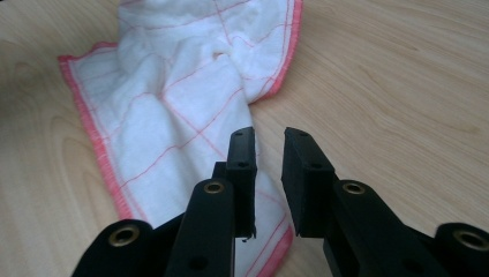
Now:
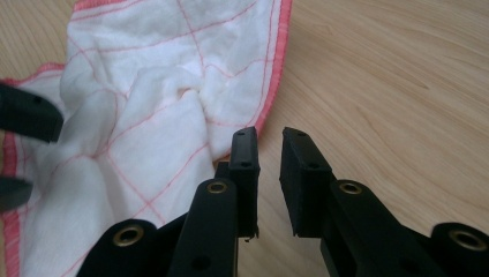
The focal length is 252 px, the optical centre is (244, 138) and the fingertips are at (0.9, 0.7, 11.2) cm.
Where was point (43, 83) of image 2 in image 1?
[99, 57]
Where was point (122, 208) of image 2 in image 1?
[181, 134]
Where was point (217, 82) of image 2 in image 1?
[243, 49]
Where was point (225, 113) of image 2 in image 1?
[252, 70]
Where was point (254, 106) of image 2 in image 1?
[276, 62]
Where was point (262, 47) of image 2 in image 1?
[282, 15]
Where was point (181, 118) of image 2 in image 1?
[219, 70]
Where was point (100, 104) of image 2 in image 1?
[154, 63]
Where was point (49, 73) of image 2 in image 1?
[102, 49]
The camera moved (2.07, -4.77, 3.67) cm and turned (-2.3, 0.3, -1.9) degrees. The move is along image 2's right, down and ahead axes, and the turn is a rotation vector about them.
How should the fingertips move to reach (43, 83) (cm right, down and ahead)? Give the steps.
Match in image 1: (99, 57)
Lens distortion: small
Without the rotation = (99, 57) rotated by (2.3, -0.3, 1.9) degrees = (98, 41)
Parallax in x = 98 - 43 = 55 px
Pixels from centre = 98 - 244 = -146 px
Depth = (focal length · move right - pixels from centre · move ahead) / parallax = (252 · 2.07 - (-146) · 3.67) / 55 = (521.64 - (-535.82)) / 55 = 1057.46 / 55 = 19.2 cm
Right of the camera ≈ -15.5 cm
Down from the camera ≈ -4.2 cm
Offset = (right, down, depth) - fingertips = (-15.5, -4.2, 19.2) - (0.9, 0.7, 11.2) = (-16.4, -4.9, 8.0) cm
Would the fingertips close on that exact spot? no
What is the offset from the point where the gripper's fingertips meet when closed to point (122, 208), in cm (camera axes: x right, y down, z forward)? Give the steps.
Match in image 1: (181, 134)
Lens distortion: small
Without the rotation = (181, 134) rotated by (2.3, -0.3, 1.9) degrees = (180, 122)
Parallax in y = 122 - 208 = -86 px
Pixels from centre = 122 - 138 = -16 px
Depth = (focal length · move down - pixels from centre · move ahead) / parallax = (252 · (-4.77) - (-16) · 3.67) / (-86) = (-1202.04 - (-58.72)) / (-86) = -1143.32 / (-86) = 13.3 cm
Right of the camera = (x - centre x) · depth / focal length = (122 - 244) · 13.3 / 252 = -6.4 cm
Down from the camera = (y - centre y) · depth / focal length = (208 - 138) · 13.3 / 252 = 3.7 cm
Offset = (right, down, depth) - fingertips = (-6.4, 3.7, 13.3) - (0.9, 0.7, 11.2) = (-7.3, 3.0, 2.1) cm
Would the fingertips close on that exact spot? no
